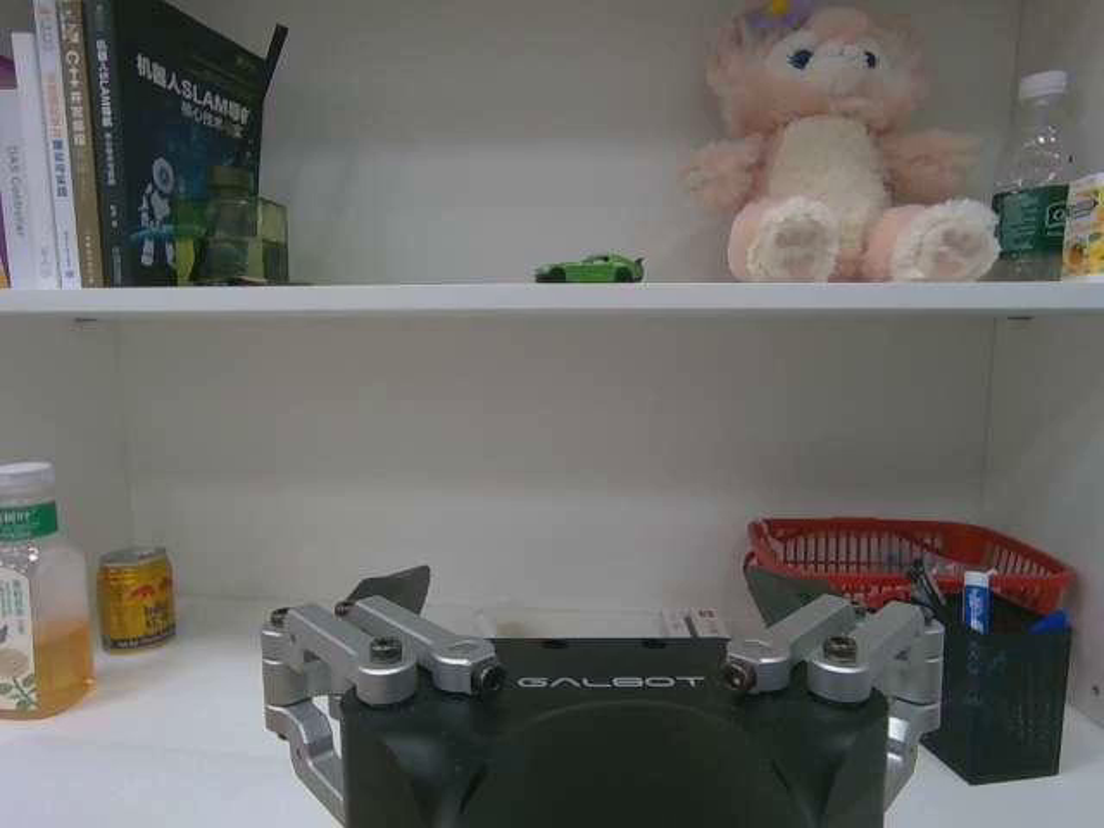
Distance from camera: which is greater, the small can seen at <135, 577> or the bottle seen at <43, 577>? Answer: the small can
